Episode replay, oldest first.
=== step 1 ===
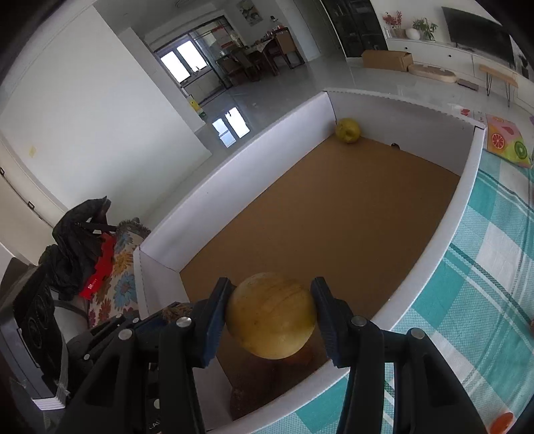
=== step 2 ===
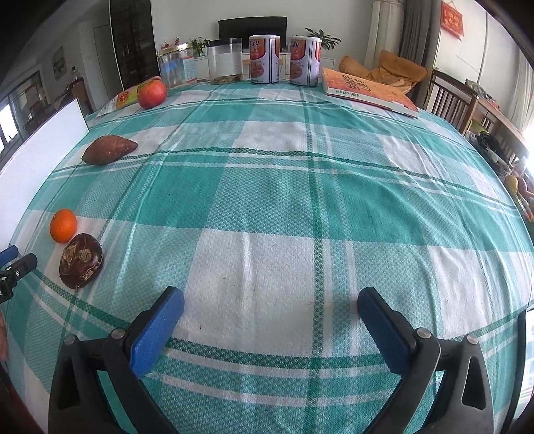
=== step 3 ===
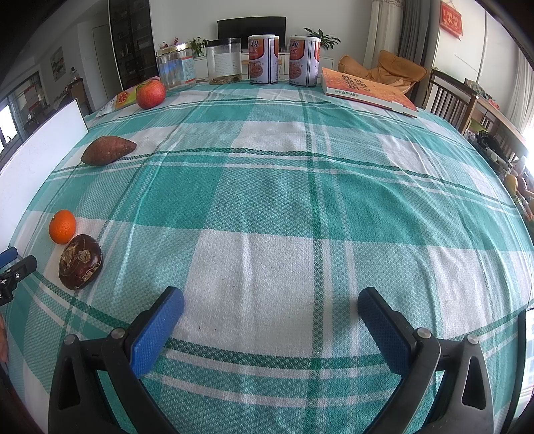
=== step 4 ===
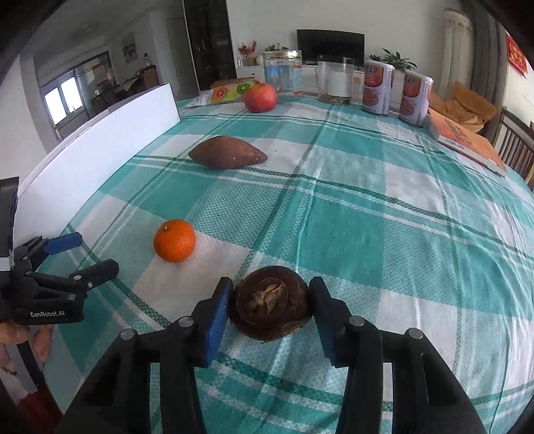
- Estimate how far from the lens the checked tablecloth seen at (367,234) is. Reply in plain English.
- Approximately 16 centimeters.
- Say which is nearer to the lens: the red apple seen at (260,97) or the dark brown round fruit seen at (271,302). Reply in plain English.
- Looks like the dark brown round fruit.
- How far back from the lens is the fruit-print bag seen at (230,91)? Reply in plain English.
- 42 centimeters or so.
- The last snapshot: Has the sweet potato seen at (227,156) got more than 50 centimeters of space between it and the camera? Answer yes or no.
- no
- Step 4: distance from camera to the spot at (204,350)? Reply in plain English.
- The depth is 6 centimeters.
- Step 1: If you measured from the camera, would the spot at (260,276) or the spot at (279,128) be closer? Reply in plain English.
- The spot at (260,276) is closer to the camera.
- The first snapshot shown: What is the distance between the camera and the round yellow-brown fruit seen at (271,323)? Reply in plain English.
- 8 centimeters or so.
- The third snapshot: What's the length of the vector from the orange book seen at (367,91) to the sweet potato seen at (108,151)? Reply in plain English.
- Roughly 45 centimeters.
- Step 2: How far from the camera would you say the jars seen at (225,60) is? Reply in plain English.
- 33 centimeters from the camera.
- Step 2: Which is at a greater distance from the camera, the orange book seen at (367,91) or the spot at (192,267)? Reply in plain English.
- The orange book seen at (367,91) is more distant.
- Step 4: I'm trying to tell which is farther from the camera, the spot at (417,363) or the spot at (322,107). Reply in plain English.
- I think the spot at (322,107).
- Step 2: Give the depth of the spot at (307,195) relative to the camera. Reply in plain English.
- Roughly 16 centimeters from the viewpoint.
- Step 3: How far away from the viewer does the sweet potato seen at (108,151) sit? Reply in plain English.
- Around 19 centimeters.
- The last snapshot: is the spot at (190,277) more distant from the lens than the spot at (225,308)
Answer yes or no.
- yes
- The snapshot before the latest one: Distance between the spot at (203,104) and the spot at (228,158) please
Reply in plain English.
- Roughly 19 centimeters in a straight line.
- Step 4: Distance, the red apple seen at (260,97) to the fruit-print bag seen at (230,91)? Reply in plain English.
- My estimate is 15 centimeters.
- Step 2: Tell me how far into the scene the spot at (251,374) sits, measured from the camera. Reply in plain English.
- Approximately 8 centimeters.
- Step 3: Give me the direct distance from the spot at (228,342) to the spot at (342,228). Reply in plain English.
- Roughly 10 centimeters in a straight line.
